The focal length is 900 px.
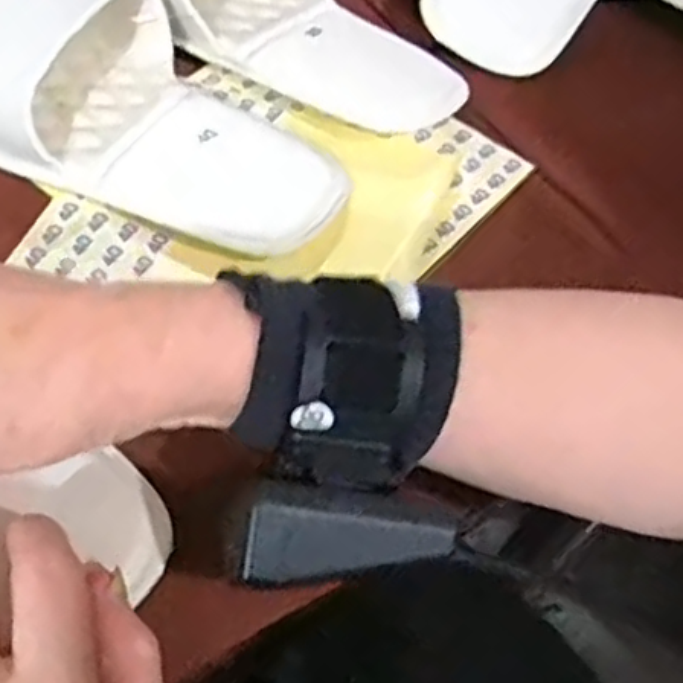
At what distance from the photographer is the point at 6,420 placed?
245 millimetres

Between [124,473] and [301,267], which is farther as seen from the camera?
[301,267]

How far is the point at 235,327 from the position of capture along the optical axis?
0.257 meters

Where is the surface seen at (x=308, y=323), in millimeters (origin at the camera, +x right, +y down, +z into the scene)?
(-10, -5, 260)

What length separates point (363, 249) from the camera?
38.7 cm

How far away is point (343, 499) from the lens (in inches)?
10.72

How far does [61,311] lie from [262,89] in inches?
8.69

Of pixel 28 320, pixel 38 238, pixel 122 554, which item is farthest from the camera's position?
pixel 38 238

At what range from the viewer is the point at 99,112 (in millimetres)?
405

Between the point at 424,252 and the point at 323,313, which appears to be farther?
the point at 424,252

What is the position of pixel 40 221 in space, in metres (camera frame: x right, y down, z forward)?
(-0.128, -0.051, 0.376)

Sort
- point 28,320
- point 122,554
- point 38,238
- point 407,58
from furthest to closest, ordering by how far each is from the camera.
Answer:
point 407,58 → point 38,238 → point 122,554 → point 28,320

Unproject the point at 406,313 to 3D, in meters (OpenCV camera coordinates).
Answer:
(0.019, -0.008, 0.271)

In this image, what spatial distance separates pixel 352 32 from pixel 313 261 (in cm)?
15.6

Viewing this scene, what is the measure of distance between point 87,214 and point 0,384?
151 millimetres

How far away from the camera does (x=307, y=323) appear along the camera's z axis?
0.260 m

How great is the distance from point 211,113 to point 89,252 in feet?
0.303

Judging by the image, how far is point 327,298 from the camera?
271 millimetres

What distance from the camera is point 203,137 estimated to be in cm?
40.4

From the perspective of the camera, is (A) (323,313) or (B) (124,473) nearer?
(A) (323,313)

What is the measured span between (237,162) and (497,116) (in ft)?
0.464

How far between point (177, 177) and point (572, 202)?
18.1 centimetres

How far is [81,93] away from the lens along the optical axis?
415mm
